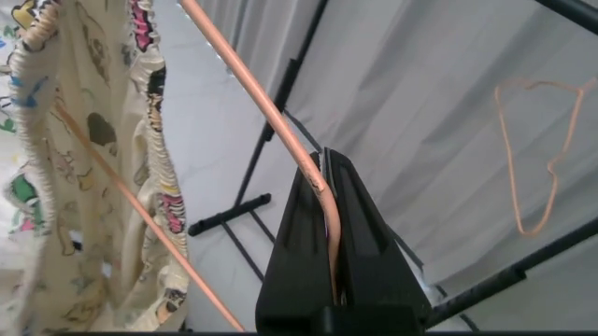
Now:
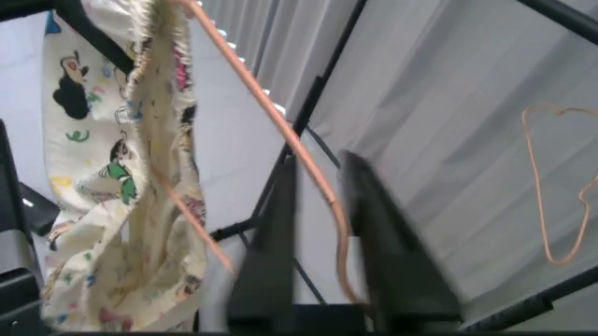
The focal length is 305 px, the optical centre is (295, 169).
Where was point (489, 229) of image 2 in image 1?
[467, 206]
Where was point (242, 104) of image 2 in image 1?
[219, 91]
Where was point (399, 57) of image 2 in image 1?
[376, 38]
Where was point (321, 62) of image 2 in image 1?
[296, 43]
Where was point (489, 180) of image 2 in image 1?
[466, 158]
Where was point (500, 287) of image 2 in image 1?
[478, 260]
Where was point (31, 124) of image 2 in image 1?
out of view
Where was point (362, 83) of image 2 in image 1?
[340, 66]
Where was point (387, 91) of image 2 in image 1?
[365, 73]
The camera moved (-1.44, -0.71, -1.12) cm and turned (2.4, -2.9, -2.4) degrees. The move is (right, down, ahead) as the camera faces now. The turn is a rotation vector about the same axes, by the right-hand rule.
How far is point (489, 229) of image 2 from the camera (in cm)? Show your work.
Same point in image 1: (467, 206)
Lens distortion: small
Corrected for the turn = (467, 206) rotated by (-2.4, 2.9, 2.4) degrees = (487, 228)
Shift in x = 487 − 489 = -2 px, too small to triangulate
Estimated depth ≈ 122.6 cm
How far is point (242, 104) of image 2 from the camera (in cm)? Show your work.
Same point in image 1: (219, 91)
Lens distortion: small
Corrected for the turn = (219, 91) rotated by (-2.4, 2.9, 2.4) degrees = (239, 103)
Shift in x = 239 − 242 = -3 px, too small to triangulate
Estimated depth ≈ 191.1 cm
